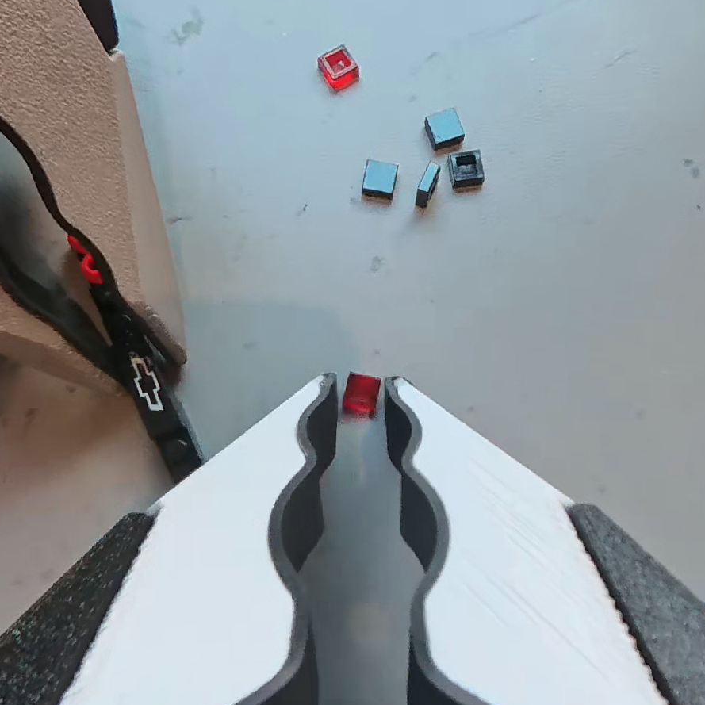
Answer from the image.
Q1. Determine whether the strip located at x=147, y=381 is positioned at a distance of less than 4 inches from the camera.
A1. Nope.

Q2. From the camera's point of view, how much farther is the small red tile located at x=361, y=394 than the point at x=200, y=542, in inches?
A2. 2.7

Q3. How far away from the viewer does the point at x=3, y=274 sit, in inches?
A3. 4.8

Q4. Which is closer to where the photo was taken from, the point at x=477, y=170 or the point at x=262, y=446?
A4. point at x=262, y=446

Q5. For this photo, is the point at x=614, y=555 or the point at x=445, y=356 closer to the camera?
A5. point at x=614, y=555

